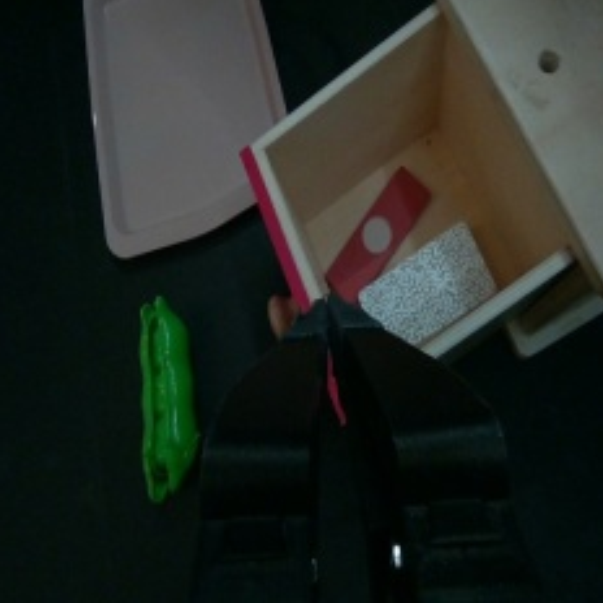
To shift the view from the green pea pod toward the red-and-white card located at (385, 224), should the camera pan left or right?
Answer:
right
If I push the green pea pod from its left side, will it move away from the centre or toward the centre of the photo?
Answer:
toward the centre
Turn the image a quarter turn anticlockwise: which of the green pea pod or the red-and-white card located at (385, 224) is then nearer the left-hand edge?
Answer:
the red-and-white card
